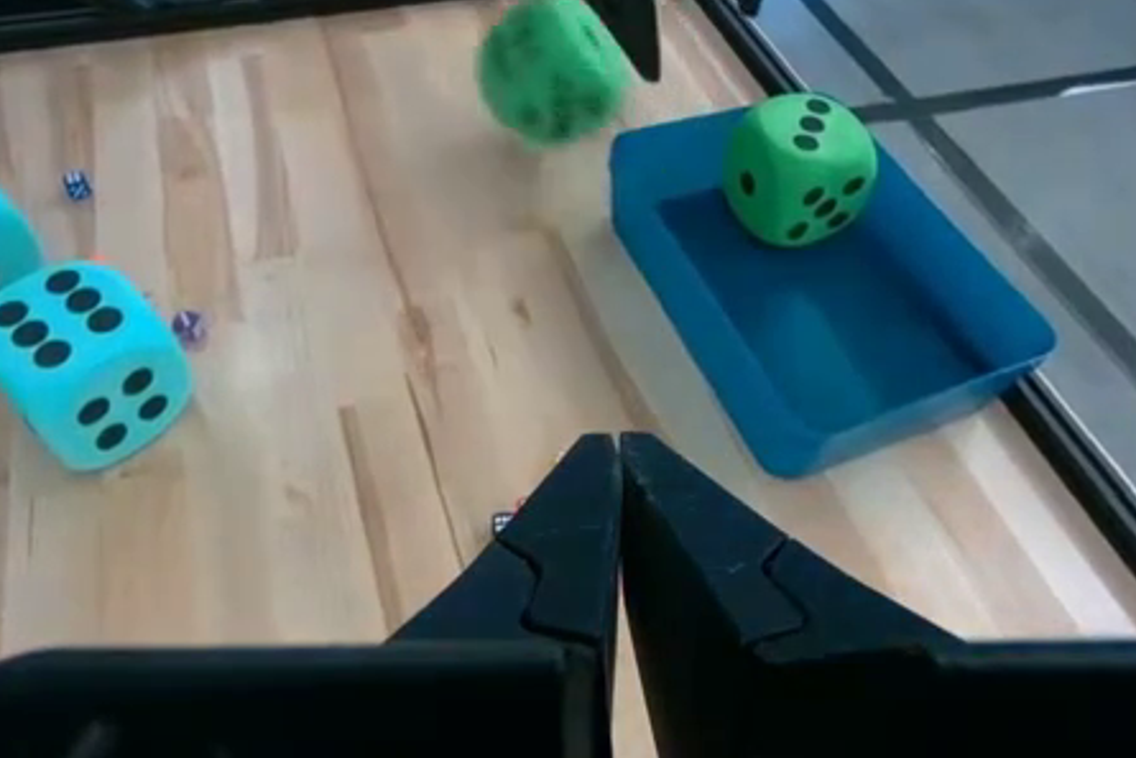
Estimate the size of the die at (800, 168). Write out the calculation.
Physical span ≈ 10.4 cm
Endpoints: (800, 95), (800, 246)
Span in the image = 246 − 95 = 151 px
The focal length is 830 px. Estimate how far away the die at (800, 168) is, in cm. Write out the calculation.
Distance from the camera = focal length × physical span ÷ span in the image = 830 × 10.4 ÷ 151 = 57.2 cm
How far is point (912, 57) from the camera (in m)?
2.302
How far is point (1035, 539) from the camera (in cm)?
47.4
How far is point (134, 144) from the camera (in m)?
0.619
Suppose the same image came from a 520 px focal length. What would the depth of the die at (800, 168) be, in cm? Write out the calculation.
Distance from the camera = focal length × physical span ÷ span in the image = 520 × 10.4 ÷ 151 = 35.8 cm
